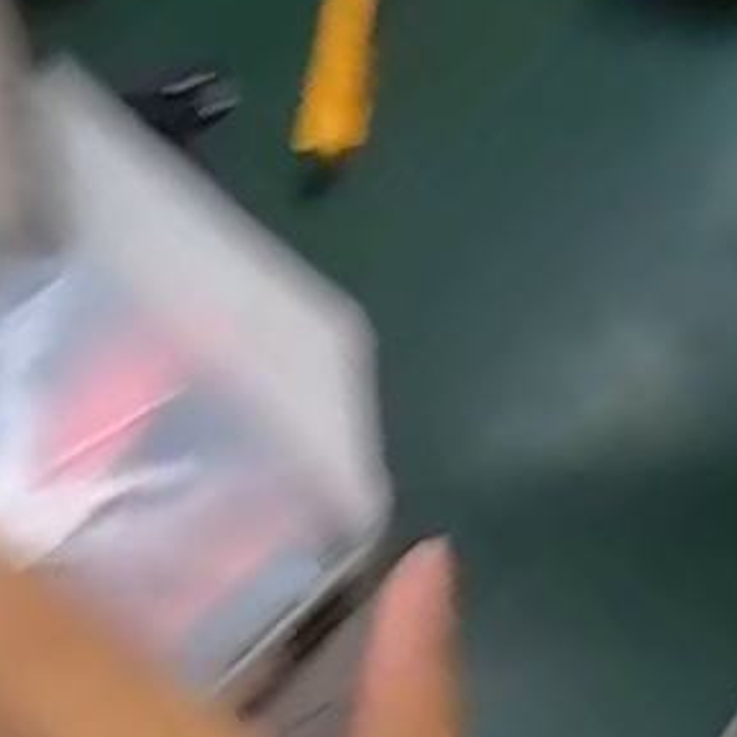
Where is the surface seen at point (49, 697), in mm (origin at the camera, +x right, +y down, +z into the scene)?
(-46, 48, 214)

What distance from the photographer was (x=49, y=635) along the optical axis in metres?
0.219

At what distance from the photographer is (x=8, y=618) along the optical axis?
8.63 inches

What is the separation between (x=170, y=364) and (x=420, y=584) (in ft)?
0.188

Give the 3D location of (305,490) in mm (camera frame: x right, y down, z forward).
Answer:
(-11, 21, 250)

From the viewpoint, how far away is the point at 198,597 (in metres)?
0.239

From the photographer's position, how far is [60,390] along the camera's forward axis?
0.247 metres

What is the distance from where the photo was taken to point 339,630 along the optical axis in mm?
256

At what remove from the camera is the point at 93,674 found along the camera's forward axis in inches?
8.54

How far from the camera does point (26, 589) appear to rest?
22.2 centimetres

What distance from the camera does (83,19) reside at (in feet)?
1.632

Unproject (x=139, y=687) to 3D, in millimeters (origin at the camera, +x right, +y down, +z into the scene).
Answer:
(-34, 47, 218)

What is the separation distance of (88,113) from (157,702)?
90 mm

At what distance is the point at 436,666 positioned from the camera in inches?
9.94

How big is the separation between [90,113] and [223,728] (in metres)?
0.096
